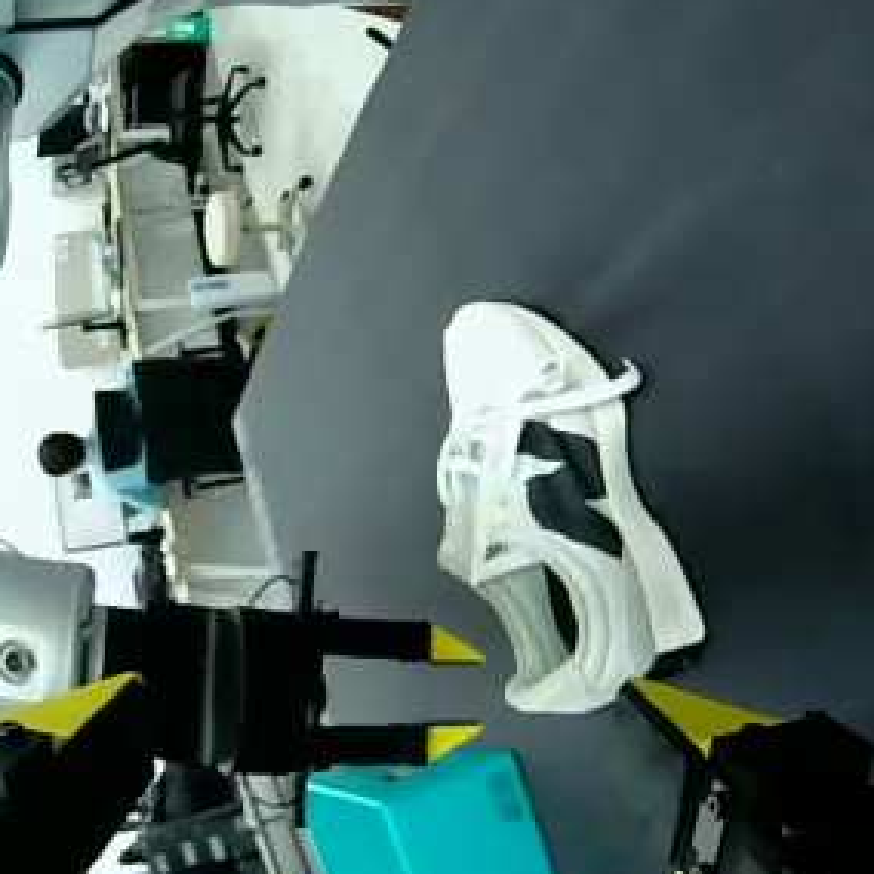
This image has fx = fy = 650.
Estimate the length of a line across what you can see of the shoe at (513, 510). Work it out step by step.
Physical size ≈ 12.3 cm
Edges: (443, 529), (631, 481)
Size in pixels = √((631 - 443)² + (529 - 481)²) = 194 px
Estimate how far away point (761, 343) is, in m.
0.300
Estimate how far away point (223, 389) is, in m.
2.415
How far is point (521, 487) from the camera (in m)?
0.381
